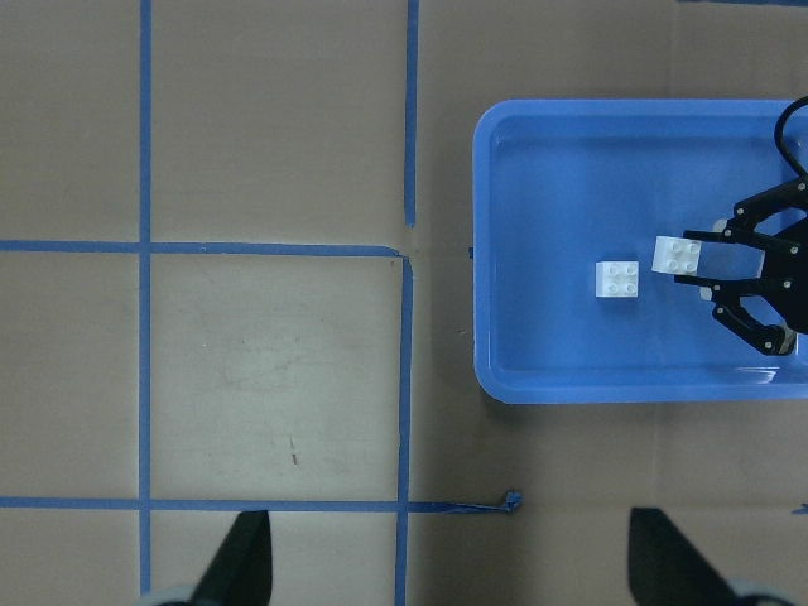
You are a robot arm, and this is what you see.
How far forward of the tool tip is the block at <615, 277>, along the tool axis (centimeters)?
36.8
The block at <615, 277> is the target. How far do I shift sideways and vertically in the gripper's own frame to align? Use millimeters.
right: 174; up: 44
